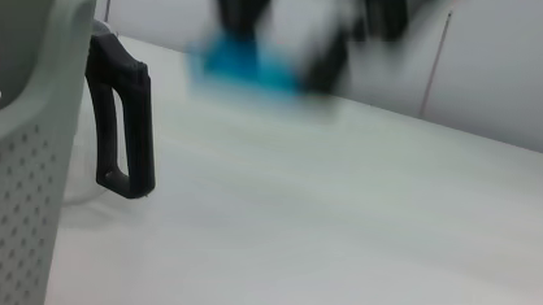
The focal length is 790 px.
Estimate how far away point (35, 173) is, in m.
0.319
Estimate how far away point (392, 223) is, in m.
0.628
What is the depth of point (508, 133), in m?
0.892
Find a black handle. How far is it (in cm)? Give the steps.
Position in the image: (113, 70)
Endpoints: (115, 37), (124, 196)
Size in pixels = √((124 − 115)² + (196 − 37)²) = 159 px
Real size ≈ 10.8 cm
Distance from the camera = focal length × real size / size in pixels = 790 × 10.8 / 159 = 53.7 cm
